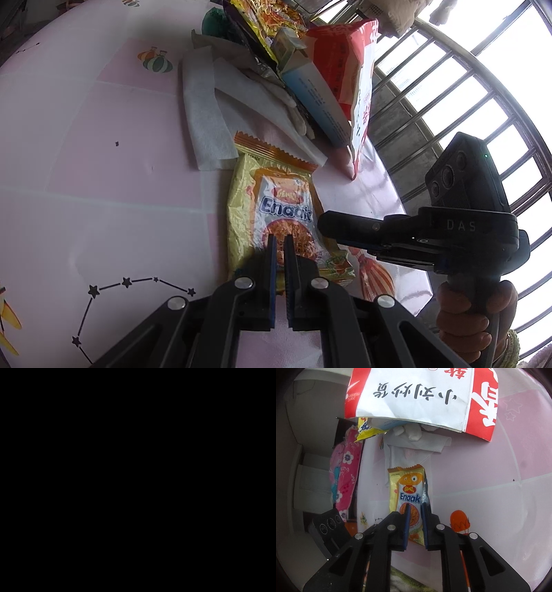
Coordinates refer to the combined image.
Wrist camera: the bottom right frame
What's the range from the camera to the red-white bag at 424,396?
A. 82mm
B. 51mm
A
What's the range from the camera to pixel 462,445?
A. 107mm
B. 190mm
A
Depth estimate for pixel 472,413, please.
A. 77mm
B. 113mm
A
